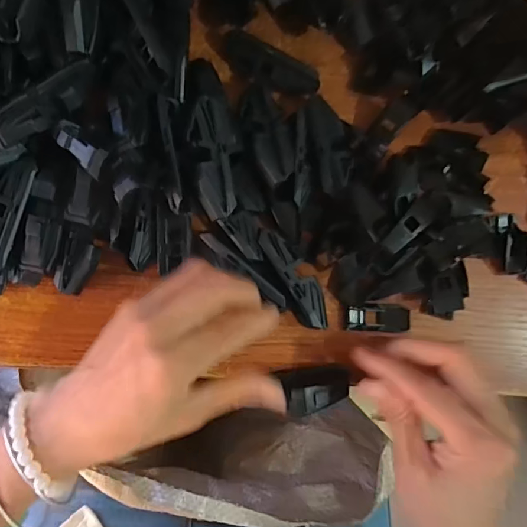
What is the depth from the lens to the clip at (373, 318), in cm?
27.1
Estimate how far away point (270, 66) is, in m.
0.279
